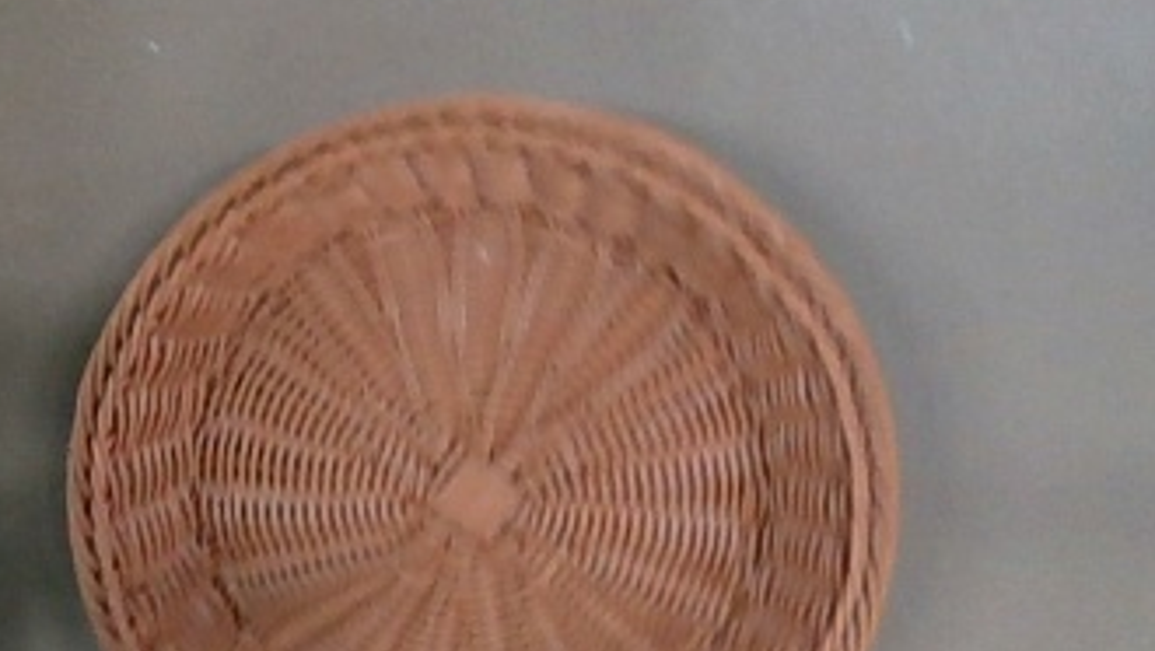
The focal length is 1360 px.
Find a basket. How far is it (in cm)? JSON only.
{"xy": [484, 488], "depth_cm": 51.9}
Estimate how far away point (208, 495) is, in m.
0.532
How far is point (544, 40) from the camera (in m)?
0.481
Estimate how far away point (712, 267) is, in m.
0.466
